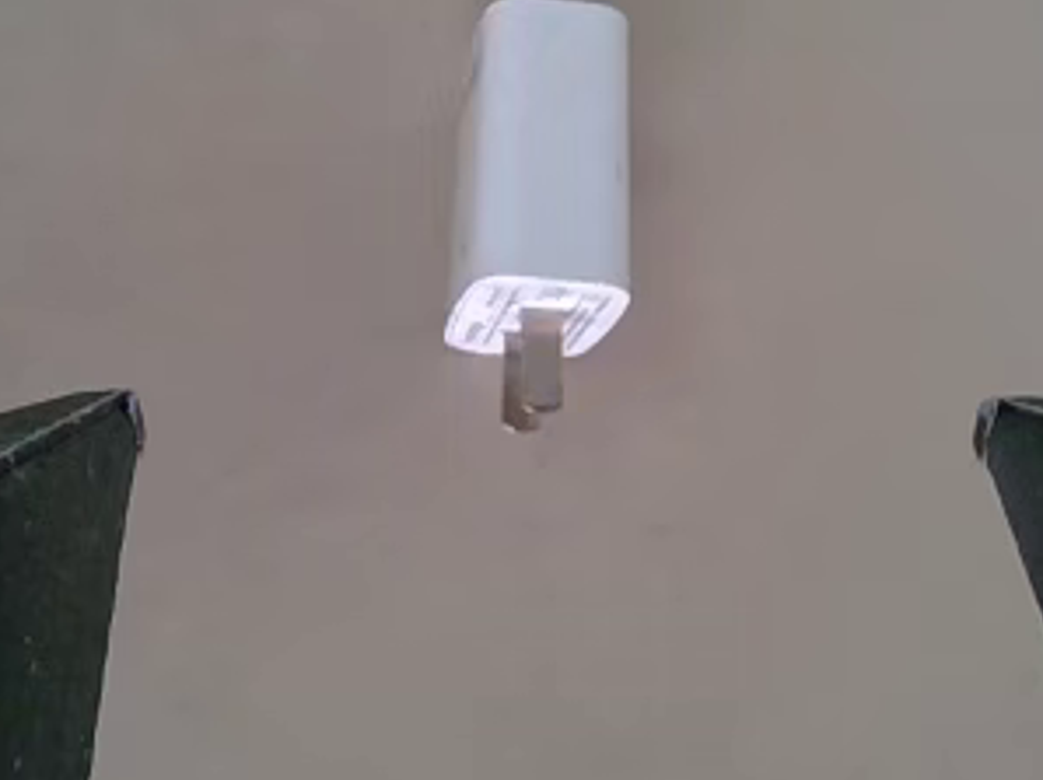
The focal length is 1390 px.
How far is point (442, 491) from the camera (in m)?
0.220
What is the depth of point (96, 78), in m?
0.230
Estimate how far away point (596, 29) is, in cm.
22.3
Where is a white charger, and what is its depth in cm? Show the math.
Pixel: (547, 176)
Endpoints: (457, 207), (628, 219)
Size in the image = √((628 − 457)² + (219 − 207)²) = 171 px
True size ≈ 2.7 cm
Depth = focal length × true size ÷ size in the image = 1390 × 2.7 ÷ 171 = 21.9 cm
